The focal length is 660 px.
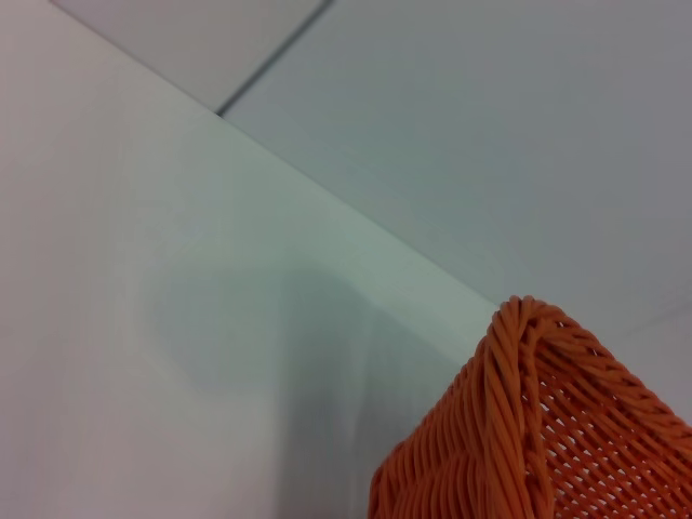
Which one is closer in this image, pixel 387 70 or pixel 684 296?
pixel 387 70

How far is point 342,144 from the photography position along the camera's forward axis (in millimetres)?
411

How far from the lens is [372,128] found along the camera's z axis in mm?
400

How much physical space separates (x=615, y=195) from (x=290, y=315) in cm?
21.9

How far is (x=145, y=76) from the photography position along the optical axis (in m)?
0.377

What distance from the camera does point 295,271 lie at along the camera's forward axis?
0.378m

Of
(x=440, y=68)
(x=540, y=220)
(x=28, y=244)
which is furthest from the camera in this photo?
(x=540, y=220)

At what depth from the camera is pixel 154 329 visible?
0.295m

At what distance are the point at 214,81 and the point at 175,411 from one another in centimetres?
19.8

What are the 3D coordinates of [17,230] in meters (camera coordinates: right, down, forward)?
(-0.133, -0.013, 0.277)

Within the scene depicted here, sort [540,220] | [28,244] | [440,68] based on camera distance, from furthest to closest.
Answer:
[540,220] > [440,68] > [28,244]

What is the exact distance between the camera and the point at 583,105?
1.202 feet

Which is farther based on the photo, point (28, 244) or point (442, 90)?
point (442, 90)

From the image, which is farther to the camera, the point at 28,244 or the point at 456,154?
the point at 456,154

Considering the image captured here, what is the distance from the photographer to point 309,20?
0.346 m

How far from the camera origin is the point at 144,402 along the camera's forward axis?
27.3 centimetres

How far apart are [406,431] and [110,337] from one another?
0.567 feet

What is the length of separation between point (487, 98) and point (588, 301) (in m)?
0.207

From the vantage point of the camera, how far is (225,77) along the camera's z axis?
0.381m

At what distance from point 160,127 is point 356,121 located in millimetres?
114

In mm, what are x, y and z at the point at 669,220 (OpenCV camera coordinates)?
(208, -27, 419)

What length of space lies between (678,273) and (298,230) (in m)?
0.263

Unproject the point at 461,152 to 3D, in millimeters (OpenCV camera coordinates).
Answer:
(75, -68, 407)
